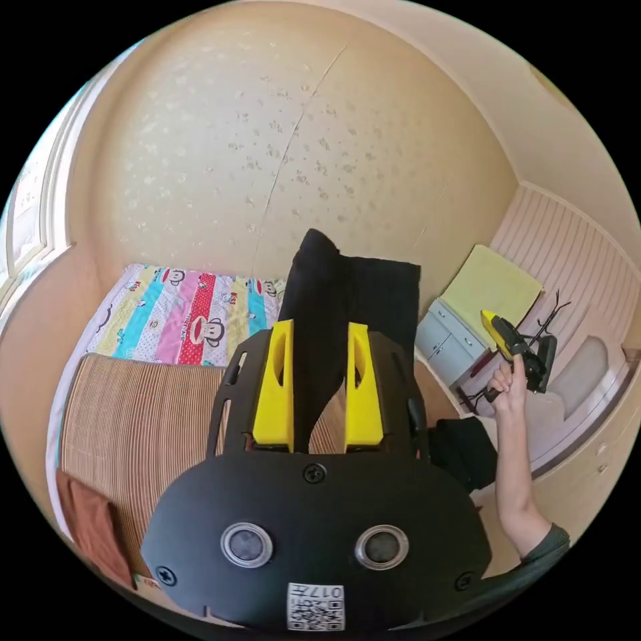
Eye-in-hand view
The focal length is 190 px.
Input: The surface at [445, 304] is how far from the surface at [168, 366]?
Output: 229.9 centimeters.
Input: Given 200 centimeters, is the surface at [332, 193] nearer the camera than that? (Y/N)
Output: Y.
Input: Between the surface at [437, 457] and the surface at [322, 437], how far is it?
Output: 46.2 centimeters.
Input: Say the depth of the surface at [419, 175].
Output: 97.1 centimeters.
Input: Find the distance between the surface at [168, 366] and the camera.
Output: 57.2 centimeters.
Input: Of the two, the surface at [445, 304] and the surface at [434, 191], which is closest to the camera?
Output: The surface at [434, 191].
